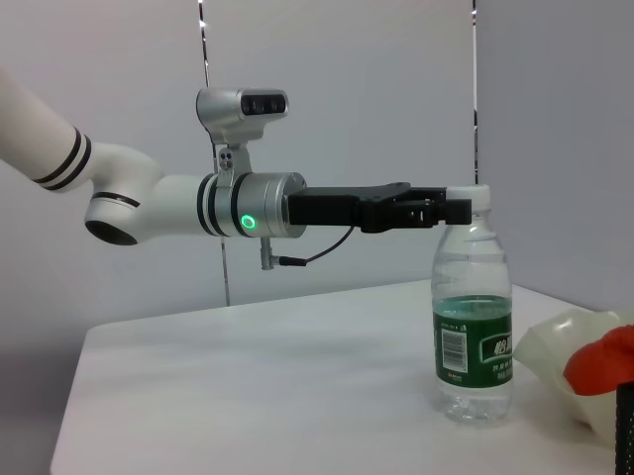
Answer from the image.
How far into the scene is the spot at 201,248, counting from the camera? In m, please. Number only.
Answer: 0.87
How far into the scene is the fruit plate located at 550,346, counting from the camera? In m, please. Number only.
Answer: 0.51
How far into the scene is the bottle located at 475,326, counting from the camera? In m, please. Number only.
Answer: 0.44
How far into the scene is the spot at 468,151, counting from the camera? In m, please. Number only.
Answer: 0.94
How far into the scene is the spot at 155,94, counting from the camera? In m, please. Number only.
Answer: 0.82
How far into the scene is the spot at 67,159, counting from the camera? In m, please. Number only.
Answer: 0.52
